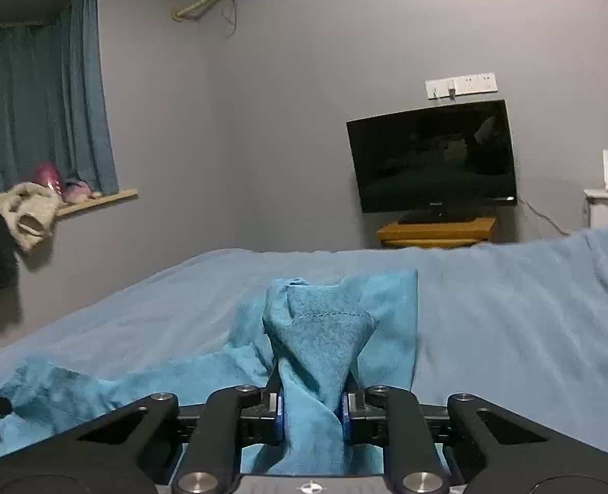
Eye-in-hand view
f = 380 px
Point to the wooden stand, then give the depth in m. (437, 232), 1.6 m
